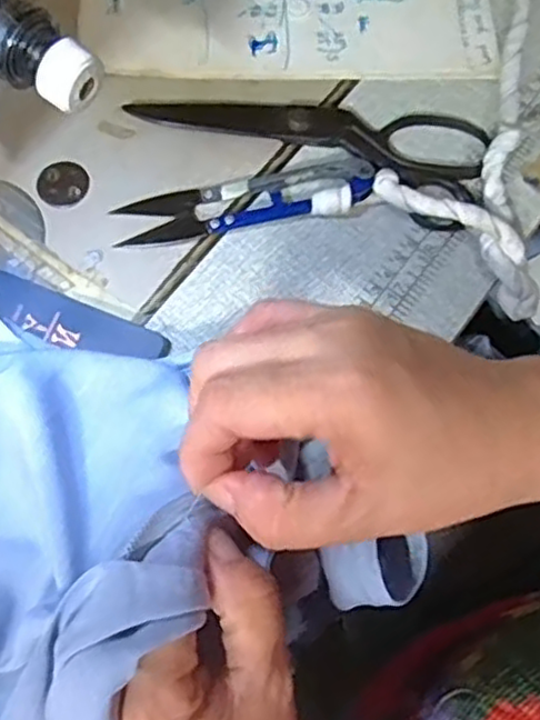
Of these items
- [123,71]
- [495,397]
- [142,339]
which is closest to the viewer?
[495,397]

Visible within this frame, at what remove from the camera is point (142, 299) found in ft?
1.081

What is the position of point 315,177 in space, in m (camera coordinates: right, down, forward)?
(0.021, -0.086, 0.348)

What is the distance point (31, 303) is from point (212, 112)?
0.131 meters

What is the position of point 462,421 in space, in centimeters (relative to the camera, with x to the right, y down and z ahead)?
(5.7, 1.8, 22.4)

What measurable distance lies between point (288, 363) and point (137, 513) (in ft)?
0.242

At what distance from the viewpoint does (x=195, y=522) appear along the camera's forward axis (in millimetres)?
236

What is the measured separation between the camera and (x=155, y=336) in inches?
12.51

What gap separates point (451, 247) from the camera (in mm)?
351

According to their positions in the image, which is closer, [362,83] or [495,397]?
[495,397]

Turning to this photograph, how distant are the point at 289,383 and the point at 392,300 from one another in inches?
5.60

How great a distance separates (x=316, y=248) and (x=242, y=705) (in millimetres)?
200

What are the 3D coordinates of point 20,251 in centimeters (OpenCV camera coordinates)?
(-11.4, -5.0, 32.9)

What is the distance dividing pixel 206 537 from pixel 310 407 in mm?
63

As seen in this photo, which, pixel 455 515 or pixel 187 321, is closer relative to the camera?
pixel 455 515

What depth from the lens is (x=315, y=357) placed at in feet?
0.705

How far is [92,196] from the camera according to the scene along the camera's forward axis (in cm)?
34.3

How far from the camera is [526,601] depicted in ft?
1.386

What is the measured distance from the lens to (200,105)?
363 mm

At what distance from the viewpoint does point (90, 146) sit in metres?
0.350

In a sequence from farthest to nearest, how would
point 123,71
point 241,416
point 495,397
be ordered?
1. point 123,71
2. point 495,397
3. point 241,416

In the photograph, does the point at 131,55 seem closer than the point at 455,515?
No

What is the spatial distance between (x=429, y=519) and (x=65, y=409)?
0.454 feet
